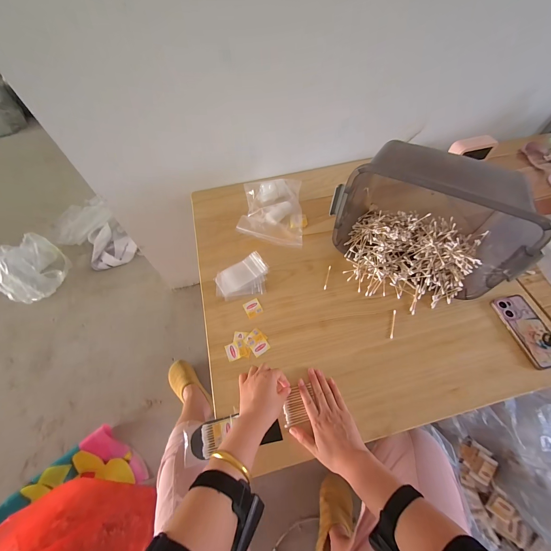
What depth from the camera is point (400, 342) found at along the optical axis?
1.870 feet

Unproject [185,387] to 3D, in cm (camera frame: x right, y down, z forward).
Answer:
(-32.3, 40.5, 92.2)

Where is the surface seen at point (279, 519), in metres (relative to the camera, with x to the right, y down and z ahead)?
(0.012, 0.771, 0.810)

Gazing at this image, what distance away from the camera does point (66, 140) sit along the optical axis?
642 mm

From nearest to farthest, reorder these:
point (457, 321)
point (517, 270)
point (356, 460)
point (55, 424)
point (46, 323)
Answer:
point (356, 460), point (517, 270), point (457, 321), point (55, 424), point (46, 323)

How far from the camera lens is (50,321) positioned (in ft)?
3.707

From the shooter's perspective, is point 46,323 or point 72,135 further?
point 46,323

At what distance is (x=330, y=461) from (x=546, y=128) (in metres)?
1.487

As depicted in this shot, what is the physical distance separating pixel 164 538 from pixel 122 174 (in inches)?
33.46

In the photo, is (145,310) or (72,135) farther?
(145,310)

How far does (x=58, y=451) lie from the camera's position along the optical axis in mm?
932

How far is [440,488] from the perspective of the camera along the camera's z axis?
0.467 metres

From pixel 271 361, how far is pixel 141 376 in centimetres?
78.7

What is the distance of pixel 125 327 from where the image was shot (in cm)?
114.3

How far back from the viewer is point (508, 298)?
23.86 inches

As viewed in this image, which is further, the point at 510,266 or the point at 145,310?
the point at 145,310

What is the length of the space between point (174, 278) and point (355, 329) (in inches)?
30.70

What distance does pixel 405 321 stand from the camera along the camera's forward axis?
0.593 metres

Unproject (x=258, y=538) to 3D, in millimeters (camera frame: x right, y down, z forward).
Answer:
(-50, 786, 766)

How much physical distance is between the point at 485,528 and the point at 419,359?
1.932 ft

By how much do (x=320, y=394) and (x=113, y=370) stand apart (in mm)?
960

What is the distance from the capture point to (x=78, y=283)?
122.6 centimetres

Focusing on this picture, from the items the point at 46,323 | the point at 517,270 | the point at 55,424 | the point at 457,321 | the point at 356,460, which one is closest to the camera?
the point at 356,460
